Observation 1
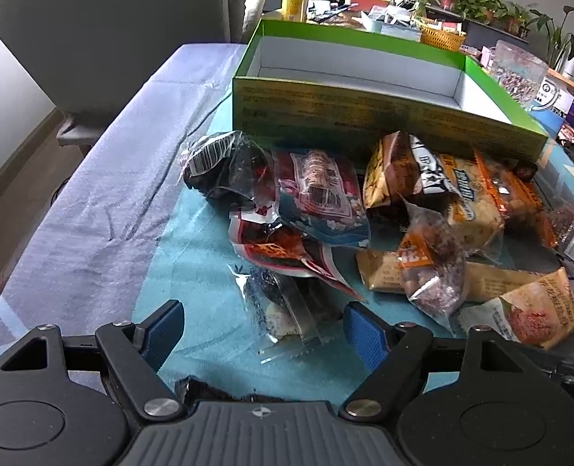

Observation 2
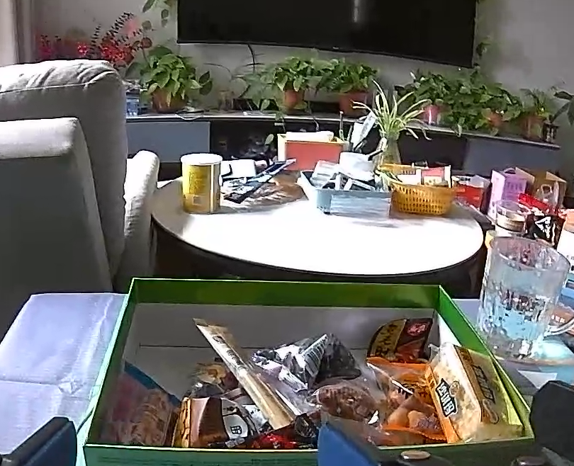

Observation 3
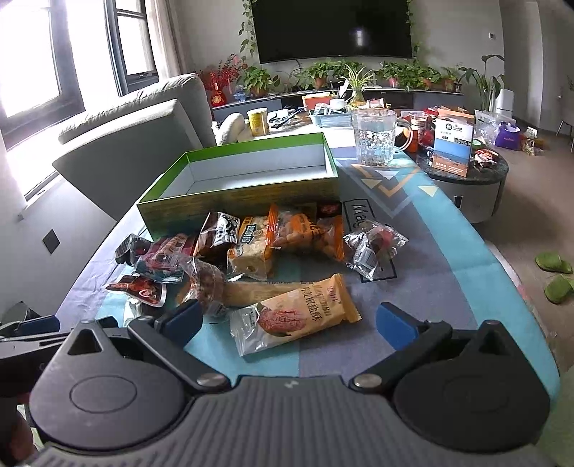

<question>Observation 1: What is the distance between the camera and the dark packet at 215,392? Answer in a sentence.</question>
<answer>The dark packet at 215,392 is at a depth of 13.6 cm.</answer>
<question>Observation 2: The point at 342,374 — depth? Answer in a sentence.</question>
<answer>The point at 342,374 is at a depth of 39.5 cm.</answer>
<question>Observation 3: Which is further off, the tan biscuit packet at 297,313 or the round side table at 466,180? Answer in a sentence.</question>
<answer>Comparing the round side table at 466,180 and the tan biscuit packet at 297,313, the more distant object is the round side table.</answer>
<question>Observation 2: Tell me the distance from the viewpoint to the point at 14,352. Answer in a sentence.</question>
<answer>The point at 14,352 lies at roughly 42.8 cm from the camera.</answer>
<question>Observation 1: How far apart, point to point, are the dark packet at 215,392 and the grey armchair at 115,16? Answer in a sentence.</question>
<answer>Taking depth into account, the dark packet at 215,392 and the grey armchair at 115,16 are 71.1 cm apart.</answer>
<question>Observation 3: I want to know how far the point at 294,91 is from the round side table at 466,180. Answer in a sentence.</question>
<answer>Measured in 3D, the distance from the point at 294,91 to the round side table at 466,180 is 213.2 cm.</answer>
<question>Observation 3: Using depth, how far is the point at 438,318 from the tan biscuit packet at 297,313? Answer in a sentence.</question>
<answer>The estimated distance from the tan biscuit packet at 297,313 to the point at 438,318 is 13.0 cm.</answer>
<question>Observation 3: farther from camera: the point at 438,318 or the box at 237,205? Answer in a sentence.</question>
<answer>Out of the point at 438,318 and the box at 237,205, the one further from the camera is the box at 237,205.</answer>
